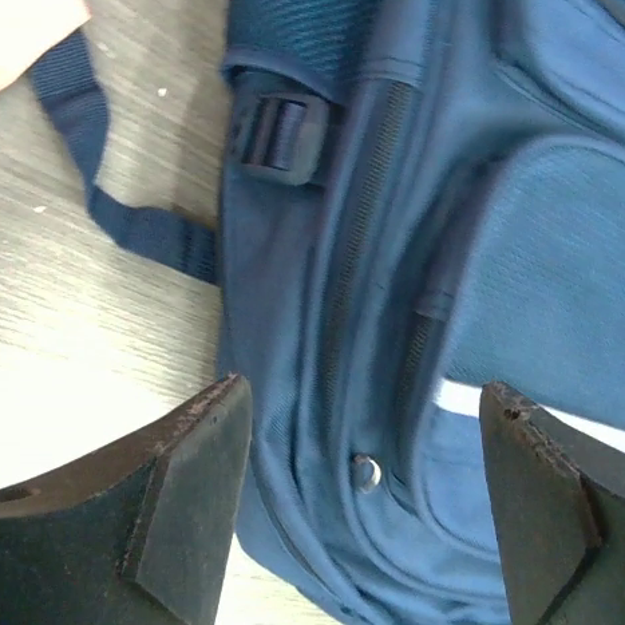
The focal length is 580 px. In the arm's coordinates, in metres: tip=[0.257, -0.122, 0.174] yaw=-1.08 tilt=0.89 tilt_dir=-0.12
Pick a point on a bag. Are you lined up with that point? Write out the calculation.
Bag: at (493, 146)
Where the gripper would land if lowered vertically: (226, 330)
Gap right in the image ≈ 0.071 m
Gap up in the image ≈ 0.067 m
Image right, in the arm's axes = (cos(yaw), sin(yaw)) = (cos(-1.08), sin(-1.08)) = (0.471, -0.882)
Image up, in the arm's axes = (-sin(yaw), cos(yaw)) = (0.882, 0.471)
Move = gap right * image right + gap up * image up = 0.071 * (0.471, -0.882) + 0.067 * (0.882, 0.471) = (0.093, -0.031) m
Goal = tip + move = (0.257, -0.122) + (0.093, -0.031) = (0.350, -0.153) m
Length of the move = sqrt(0.093^2 + (-0.031)^2) = 0.098 m
Lined up (within 0.02 m)? 0.098 >= 0.02, so no
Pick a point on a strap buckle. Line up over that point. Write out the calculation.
Strap buckle: at (280, 126)
Where the gripper would land if lowered vertically: (226, 330)
Gap right in the image ≈ 0.019 m
Gap up in the image ≈ 0.076 m
Image right, in the arm's axes = (cos(yaw), sin(yaw)) = (cos(-1.08), sin(-1.08)) = (0.471, -0.882)
Image up, in the arm's axes = (-sin(yaw), cos(yaw)) = (0.882, 0.471)
Move = gap right * image right + gap up * image up = 0.019 * (0.471, -0.882) + 0.076 * (0.882, 0.471) = (0.076, 0.019) m
Goal = tip + move = (0.257, -0.122) + (0.076, 0.019) = (0.333, -0.103) m
Length of the move = sqrt(0.076^2 + 0.019^2) = 0.078 m
Lined up already (within 0.02 m)? 0.078 >= 0.02, so no
